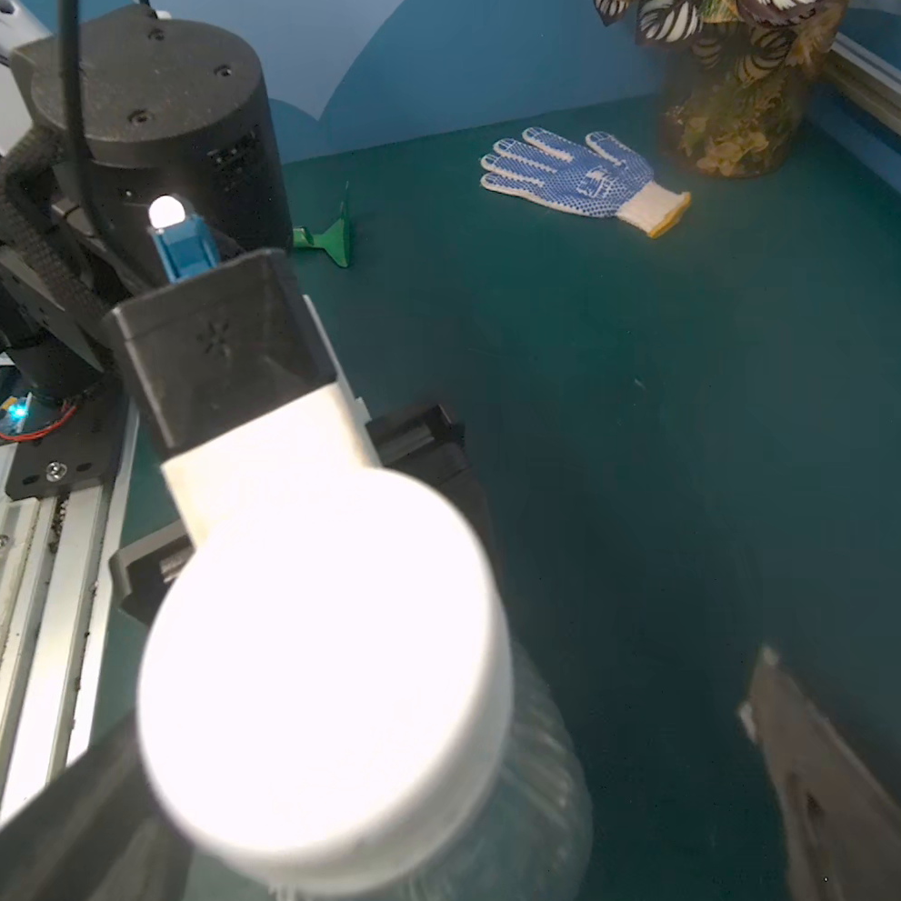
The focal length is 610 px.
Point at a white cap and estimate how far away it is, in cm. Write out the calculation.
Pixel: (329, 671)
Edges: (141, 742), (507, 638)
Span in pixels = √((507 − 141)² + (742 − 638)²) = 380 px
Physical span ≈ 3.5 cm
Distance = focal length × physical span ÷ span in pixels = 610 × 3.5 ÷ 380 = 5.6 cm
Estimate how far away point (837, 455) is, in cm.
42.5
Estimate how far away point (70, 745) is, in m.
0.334
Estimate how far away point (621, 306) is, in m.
0.533
